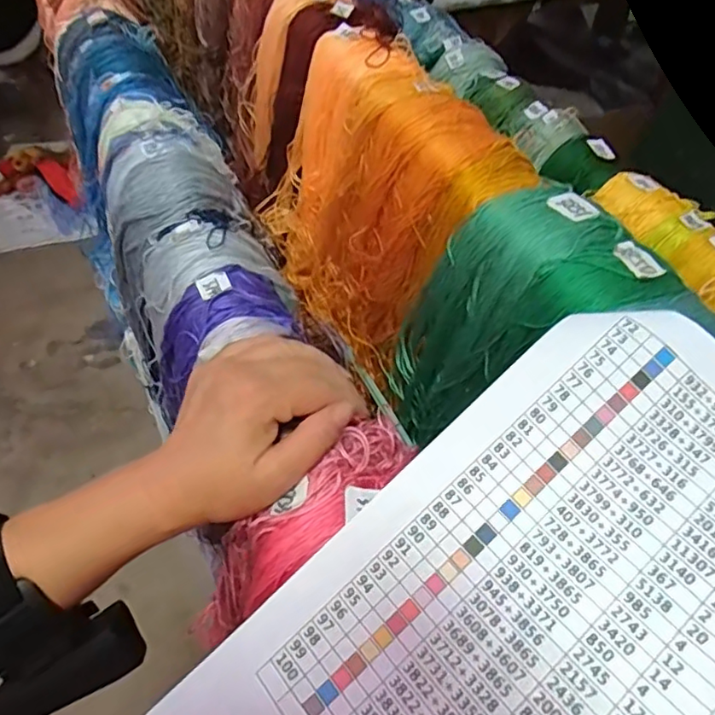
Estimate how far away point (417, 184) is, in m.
0.46
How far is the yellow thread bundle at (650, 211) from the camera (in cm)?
49.7
